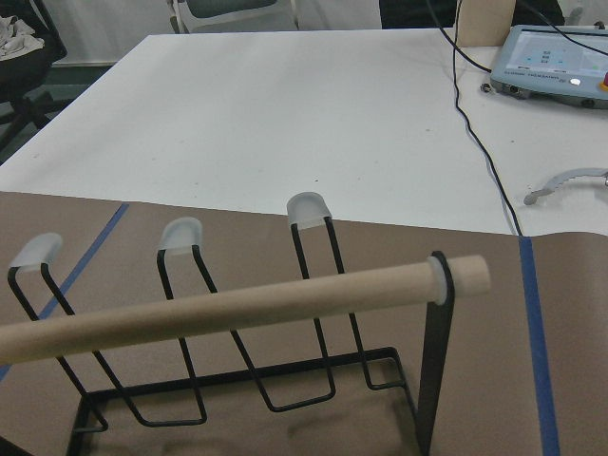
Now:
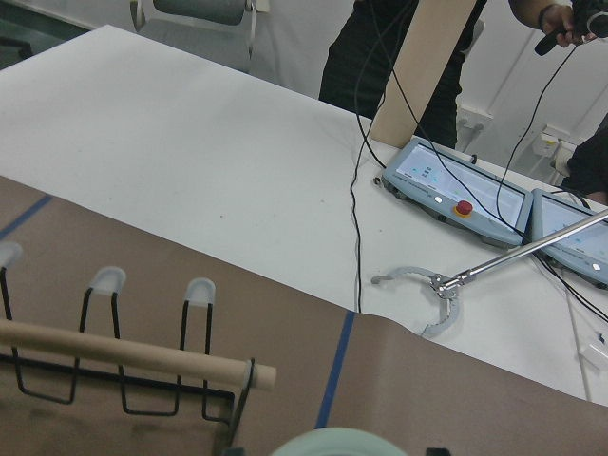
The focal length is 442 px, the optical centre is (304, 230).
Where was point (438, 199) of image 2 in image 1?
[575, 81]
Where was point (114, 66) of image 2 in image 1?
[166, 70]
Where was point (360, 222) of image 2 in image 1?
[483, 139]
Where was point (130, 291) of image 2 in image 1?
[239, 276]
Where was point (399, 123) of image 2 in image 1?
[491, 13]
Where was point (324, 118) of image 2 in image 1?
[398, 44]
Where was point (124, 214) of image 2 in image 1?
[214, 207]
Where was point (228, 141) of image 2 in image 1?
[300, 101]
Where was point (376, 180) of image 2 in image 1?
[484, 86]
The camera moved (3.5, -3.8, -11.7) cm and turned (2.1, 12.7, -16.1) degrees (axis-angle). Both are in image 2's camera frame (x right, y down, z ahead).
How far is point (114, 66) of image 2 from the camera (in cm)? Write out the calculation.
Match in image 1: (166, 70)
Lens distortion: small
Without the rotation = (166, 70) rotated by (-2.1, -12.7, 16.1) degrees = (107, 26)
Shift in y = 26 − 66 = -40 px
Pixels from centre = 26 − 230 = -204 px
Depth = (focal length × move down − pixels from centre × move ahead) ÷ shift = (442 × (-3.8) − (-204) × (-11.7)) ÷ (-40) = (-1679.6 − 2386.8) ÷ (-40) = -4066.4 ÷ (-40) = 101.7 cm
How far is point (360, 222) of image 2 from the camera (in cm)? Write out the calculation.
Match in image 1: (483, 139)
Lens distortion: small
Without the rotation = (483, 139) rotated by (-2.1, -12.7, 16.1) degrees = (392, 197)
Shift in x = 392 − 360 = 32 px
Pixels from centre = 392 − 304 = 88 px
Depth = (focal length × move right − pixels from centre × move ahead) ÷ shift = (442 × 3.5 − 88 × (-11.7)) ÷ 32 = (1547 − (-1029.6)) ÷ 32 = 2576.6 ÷ 32 = 80.5 cm
